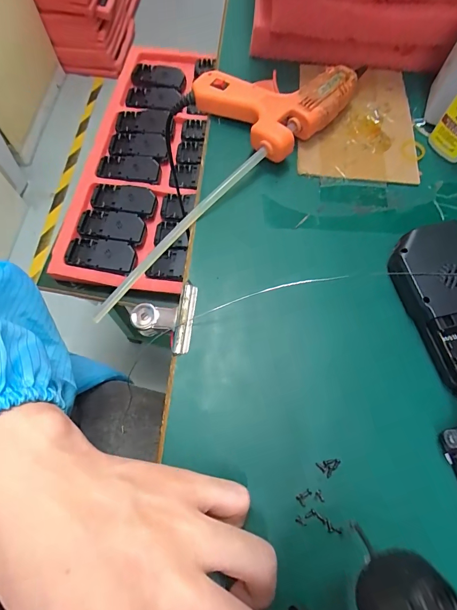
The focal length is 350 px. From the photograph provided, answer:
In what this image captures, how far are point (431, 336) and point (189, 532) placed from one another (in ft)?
0.604

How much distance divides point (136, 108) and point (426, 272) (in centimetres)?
69.6

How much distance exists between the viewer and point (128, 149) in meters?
0.679

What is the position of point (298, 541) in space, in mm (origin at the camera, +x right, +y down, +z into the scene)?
(39, 132, 197)

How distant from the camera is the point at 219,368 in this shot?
240mm

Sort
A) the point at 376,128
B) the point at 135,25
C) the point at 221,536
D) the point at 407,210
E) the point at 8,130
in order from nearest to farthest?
the point at 221,536 → the point at 407,210 → the point at 376,128 → the point at 8,130 → the point at 135,25

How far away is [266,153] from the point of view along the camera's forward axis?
0.283m

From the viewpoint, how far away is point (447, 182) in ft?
0.981

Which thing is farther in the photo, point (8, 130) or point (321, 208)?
point (8, 130)

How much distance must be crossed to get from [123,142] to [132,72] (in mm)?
246

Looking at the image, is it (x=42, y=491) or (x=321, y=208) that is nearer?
(x=42, y=491)

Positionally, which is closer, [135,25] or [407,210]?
[407,210]

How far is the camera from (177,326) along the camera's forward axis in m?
0.242

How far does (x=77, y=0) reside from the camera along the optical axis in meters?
1.252

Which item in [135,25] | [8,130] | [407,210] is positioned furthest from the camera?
[135,25]

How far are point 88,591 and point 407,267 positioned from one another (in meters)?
0.249

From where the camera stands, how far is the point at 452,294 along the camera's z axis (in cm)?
23.5

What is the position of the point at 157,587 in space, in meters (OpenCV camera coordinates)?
(-0.029, 0.116, 0.144)

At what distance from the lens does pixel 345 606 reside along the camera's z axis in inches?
7.18

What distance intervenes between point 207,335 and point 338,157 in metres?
0.191

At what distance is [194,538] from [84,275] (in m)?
0.495

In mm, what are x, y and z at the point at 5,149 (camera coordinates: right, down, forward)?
(-683, -474, 1078)

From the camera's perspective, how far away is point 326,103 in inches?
11.43
